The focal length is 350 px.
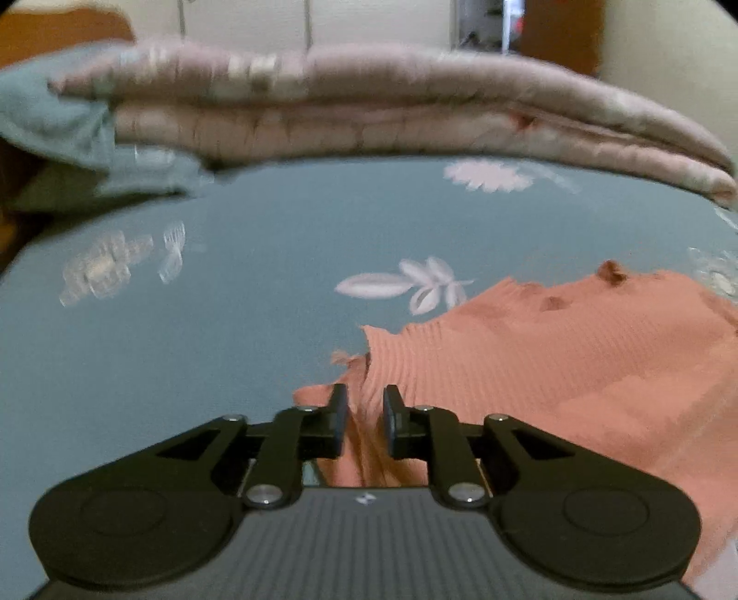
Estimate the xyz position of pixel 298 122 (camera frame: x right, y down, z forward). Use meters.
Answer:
(-0.110, -0.313, 0.502)

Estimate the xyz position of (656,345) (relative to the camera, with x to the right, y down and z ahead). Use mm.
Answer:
(243, 29, 208)

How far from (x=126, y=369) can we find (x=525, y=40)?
3.296 metres

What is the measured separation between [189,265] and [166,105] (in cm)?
34.8

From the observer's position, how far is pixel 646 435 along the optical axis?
0.160 metres

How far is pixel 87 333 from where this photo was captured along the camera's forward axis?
27.2 cm

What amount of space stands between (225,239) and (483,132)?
1.528 ft

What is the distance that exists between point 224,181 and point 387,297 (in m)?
0.378

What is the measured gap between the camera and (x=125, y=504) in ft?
0.153

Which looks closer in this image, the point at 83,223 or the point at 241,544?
the point at 241,544

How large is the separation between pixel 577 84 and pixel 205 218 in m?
0.716

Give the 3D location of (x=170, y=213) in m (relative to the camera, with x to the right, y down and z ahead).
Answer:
(-0.289, -0.145, 0.436)

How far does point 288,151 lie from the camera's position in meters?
0.531

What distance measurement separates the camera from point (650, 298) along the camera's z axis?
0.248 metres

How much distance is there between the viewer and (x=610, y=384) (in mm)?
194

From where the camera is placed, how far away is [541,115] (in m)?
0.511

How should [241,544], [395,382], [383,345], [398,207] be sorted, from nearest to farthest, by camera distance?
[241,544], [395,382], [383,345], [398,207]

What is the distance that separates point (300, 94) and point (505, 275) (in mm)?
426

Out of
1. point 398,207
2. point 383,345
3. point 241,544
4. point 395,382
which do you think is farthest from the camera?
point 398,207

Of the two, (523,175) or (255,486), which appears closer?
(255,486)

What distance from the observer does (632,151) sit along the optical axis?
0.529 metres

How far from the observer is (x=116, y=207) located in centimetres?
46.5

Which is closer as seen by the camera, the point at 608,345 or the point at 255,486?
the point at 255,486
